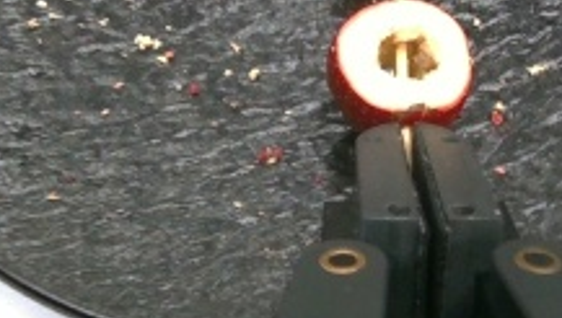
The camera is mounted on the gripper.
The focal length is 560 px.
1. From this vantage point, how far off is the round black slate plate seen at (86, 89)? (in mm) Answer in a sentence.
The round black slate plate seen at (86, 89) lies at roughly 131 mm from the camera.
2. Are the camera and the point at (552, 223) separated by more than 60 mm? True or false?
true
3. How much distance separates the camera from the point at (558, 174)? (in mm) Answer in a sentence.
The point at (558, 174) lies at roughly 115 mm from the camera.
